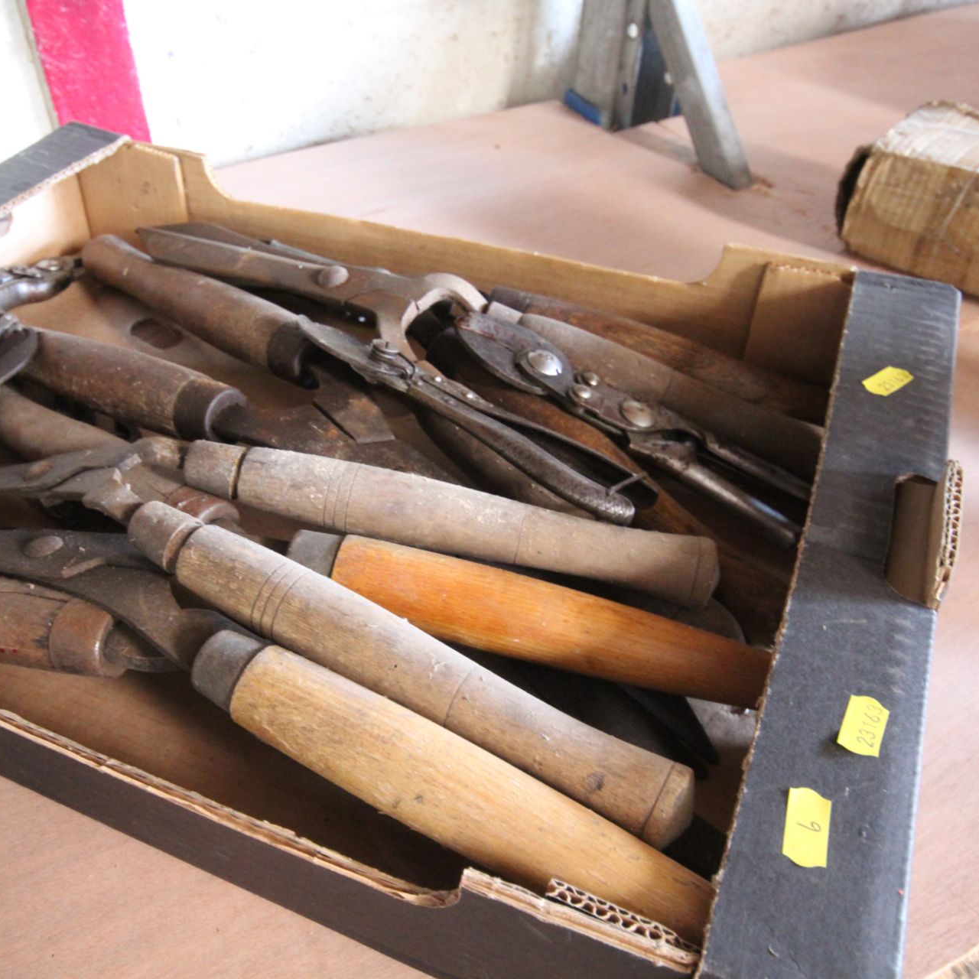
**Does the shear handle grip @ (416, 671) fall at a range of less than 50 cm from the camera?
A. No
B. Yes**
B

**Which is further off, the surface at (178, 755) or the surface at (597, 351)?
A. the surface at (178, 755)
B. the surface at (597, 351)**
B

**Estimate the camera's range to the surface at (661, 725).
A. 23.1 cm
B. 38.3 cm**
B

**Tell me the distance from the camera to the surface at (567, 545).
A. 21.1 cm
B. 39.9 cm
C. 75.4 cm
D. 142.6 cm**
B

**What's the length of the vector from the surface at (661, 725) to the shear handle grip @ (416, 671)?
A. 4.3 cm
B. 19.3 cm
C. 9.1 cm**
C

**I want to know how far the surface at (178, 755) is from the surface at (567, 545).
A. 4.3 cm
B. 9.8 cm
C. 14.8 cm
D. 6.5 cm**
C

